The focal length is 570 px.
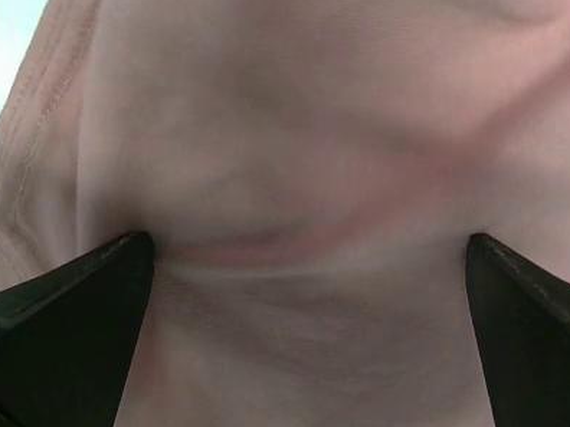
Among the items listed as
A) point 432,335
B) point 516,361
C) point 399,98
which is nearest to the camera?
point 516,361

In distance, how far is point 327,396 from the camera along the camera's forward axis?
0.162m

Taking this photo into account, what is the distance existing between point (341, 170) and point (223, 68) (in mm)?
37

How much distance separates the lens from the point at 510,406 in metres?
0.111

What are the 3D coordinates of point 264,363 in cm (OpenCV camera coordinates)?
(-0.5, 4.1, 15.9)

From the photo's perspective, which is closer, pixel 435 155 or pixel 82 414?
pixel 82 414

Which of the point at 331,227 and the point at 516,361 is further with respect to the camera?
the point at 331,227

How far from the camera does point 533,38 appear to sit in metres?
0.127

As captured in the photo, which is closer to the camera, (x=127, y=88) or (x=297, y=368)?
(x=127, y=88)

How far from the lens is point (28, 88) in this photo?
139mm

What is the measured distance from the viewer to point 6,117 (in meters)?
0.143

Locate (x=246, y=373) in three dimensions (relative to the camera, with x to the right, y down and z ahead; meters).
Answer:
(-0.010, 0.044, 0.160)

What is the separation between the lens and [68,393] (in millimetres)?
109

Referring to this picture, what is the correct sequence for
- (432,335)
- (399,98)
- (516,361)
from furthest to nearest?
(432,335)
(399,98)
(516,361)

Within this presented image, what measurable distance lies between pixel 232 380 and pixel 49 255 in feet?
0.194

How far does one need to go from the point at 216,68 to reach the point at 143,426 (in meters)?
0.103

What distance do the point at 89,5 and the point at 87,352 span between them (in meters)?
0.078

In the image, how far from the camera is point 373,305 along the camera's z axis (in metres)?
0.152

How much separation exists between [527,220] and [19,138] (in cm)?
12.9

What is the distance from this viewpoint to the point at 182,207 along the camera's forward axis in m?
0.141

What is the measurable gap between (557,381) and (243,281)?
0.082m

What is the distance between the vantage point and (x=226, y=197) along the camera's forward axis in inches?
5.50

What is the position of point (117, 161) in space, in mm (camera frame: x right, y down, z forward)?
(-40, -13, 139)
